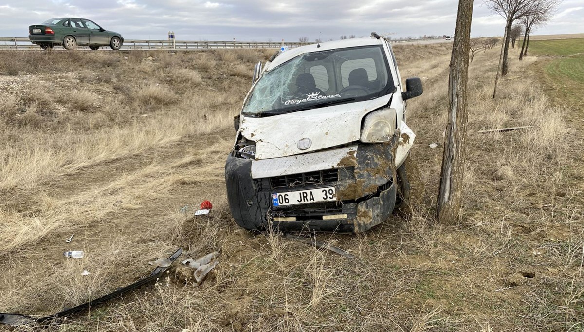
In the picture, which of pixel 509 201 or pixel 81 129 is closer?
pixel 509 201

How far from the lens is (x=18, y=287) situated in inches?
121

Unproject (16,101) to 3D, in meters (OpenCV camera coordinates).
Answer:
(-9.94, -2.34, 12.38)

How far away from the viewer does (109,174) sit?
6859 millimetres

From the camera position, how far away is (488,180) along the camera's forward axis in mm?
4715

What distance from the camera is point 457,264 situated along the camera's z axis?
113 inches

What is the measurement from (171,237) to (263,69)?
8.87ft

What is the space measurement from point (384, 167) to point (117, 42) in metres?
24.2

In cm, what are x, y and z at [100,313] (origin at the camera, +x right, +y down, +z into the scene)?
(-148, 114, 266)

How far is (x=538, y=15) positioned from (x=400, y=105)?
68.9 feet

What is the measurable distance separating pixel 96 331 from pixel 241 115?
2716 mm

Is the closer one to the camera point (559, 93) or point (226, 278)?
point (226, 278)

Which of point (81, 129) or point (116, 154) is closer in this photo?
point (116, 154)

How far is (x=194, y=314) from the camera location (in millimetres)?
2539

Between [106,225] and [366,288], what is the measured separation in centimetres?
358

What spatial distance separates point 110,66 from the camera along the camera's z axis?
19.1 m

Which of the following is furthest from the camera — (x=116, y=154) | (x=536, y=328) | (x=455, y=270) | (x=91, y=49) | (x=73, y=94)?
(x=91, y=49)

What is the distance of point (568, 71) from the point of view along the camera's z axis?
764 inches

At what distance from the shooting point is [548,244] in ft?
9.91

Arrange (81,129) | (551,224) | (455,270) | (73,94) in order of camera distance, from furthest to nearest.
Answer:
(73,94)
(81,129)
(551,224)
(455,270)

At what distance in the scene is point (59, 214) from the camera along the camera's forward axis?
186 inches

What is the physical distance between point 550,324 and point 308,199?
74.4 inches

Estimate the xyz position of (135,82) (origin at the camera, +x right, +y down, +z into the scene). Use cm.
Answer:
(-826, -441, 1811)
